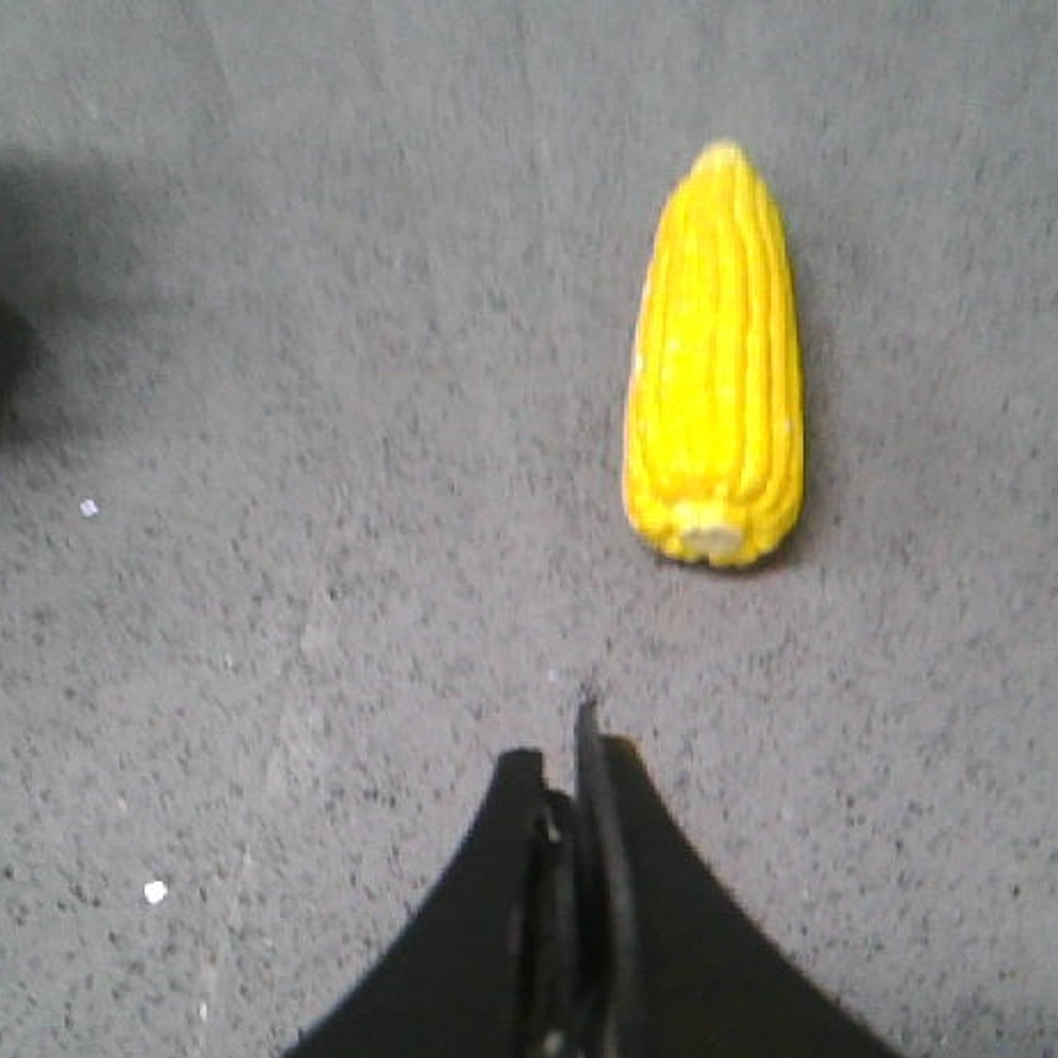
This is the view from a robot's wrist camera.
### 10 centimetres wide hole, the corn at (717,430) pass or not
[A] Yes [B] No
A

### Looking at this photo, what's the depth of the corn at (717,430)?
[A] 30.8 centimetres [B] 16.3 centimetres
A

